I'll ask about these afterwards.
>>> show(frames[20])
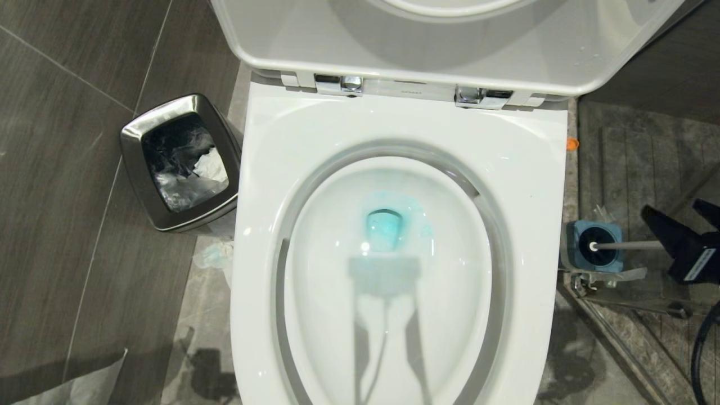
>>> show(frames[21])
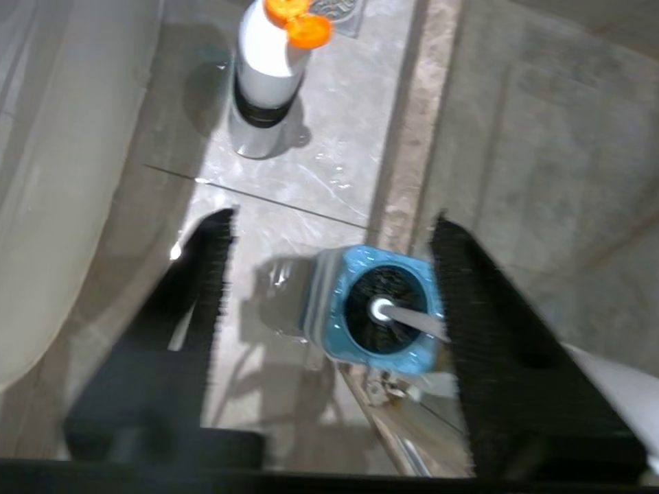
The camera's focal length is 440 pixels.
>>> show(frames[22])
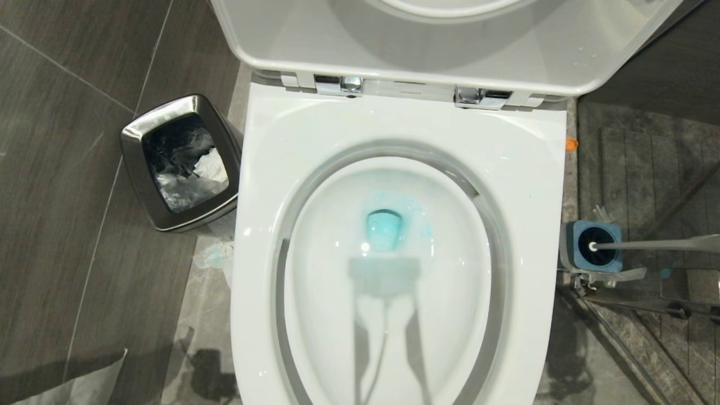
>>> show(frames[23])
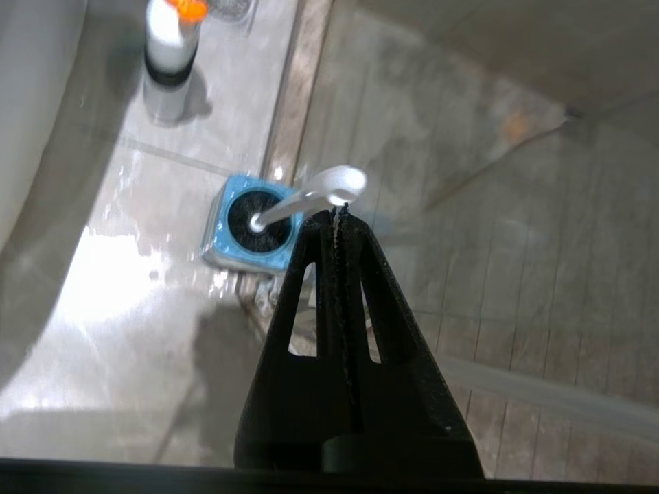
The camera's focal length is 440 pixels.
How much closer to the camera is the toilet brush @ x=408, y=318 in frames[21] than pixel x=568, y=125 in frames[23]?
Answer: 62.6 cm
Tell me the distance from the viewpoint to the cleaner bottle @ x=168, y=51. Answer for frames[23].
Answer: 47.2 cm
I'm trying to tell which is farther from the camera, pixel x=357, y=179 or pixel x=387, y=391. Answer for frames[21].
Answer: Pixel x=357, y=179
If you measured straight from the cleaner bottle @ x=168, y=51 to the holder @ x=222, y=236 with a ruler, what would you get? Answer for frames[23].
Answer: 21.9 cm
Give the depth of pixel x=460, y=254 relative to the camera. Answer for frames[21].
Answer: 11.1 cm
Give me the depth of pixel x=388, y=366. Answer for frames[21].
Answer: 40.3 cm
